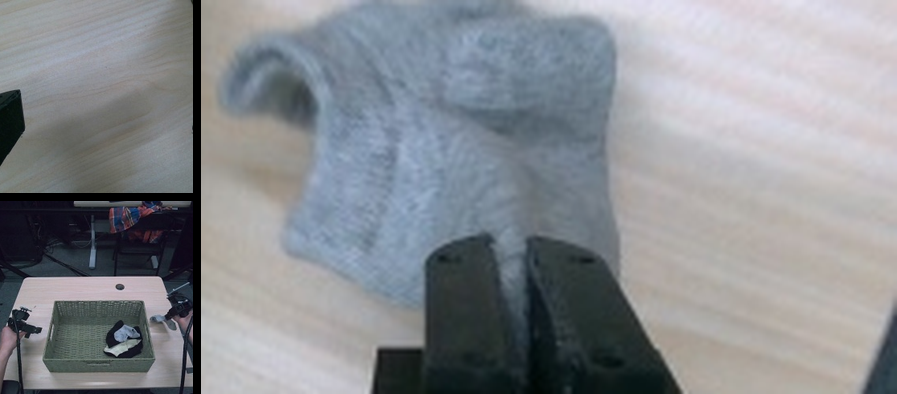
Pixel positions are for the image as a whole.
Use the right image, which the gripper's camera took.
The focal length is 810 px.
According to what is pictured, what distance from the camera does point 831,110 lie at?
19.0 cm

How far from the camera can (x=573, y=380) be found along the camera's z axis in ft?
0.261

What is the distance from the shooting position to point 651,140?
0.613 ft

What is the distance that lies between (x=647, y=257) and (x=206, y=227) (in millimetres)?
101

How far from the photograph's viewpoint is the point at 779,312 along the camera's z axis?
187mm

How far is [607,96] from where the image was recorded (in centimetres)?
17.4

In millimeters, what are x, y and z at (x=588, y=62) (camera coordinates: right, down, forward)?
(7, -27, 170)

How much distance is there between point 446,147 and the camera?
15.2 cm

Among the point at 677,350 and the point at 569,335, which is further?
the point at 677,350

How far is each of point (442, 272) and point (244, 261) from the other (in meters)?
0.093

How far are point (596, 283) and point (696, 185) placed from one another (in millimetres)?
94

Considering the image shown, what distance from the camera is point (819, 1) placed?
0.191 meters

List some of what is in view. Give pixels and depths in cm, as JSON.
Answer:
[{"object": "soft grey knit sock", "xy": [442, 144], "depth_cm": 15.3}]

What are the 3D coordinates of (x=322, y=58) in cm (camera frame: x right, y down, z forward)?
(-4.5, -2.7, 15.8)

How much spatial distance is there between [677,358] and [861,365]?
0.040m

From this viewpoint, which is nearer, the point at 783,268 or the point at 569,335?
the point at 569,335

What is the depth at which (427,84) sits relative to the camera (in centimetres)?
16.3

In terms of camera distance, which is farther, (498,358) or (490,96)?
(490,96)
